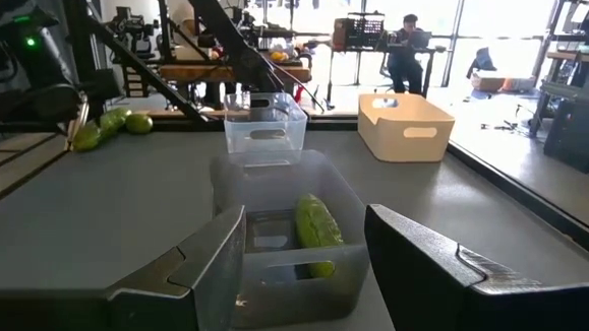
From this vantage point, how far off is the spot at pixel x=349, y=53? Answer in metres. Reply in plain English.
Roughly 3.15 m from the viewpoint.

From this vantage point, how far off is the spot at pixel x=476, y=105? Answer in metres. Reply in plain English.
Roughly 3.51 m from the viewpoint.

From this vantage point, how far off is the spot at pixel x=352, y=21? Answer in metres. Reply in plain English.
Roughly 2.99 m from the viewpoint.

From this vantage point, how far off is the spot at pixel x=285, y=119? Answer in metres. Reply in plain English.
Roughly 0.48 m from the viewpoint.

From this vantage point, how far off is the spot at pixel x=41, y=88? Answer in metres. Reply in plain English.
Roughly 0.48 m from the viewpoint.

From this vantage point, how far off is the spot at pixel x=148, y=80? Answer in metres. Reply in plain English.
Roughly 0.68 m from the viewpoint.

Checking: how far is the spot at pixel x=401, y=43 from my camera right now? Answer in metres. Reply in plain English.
It's about 3.13 m away.

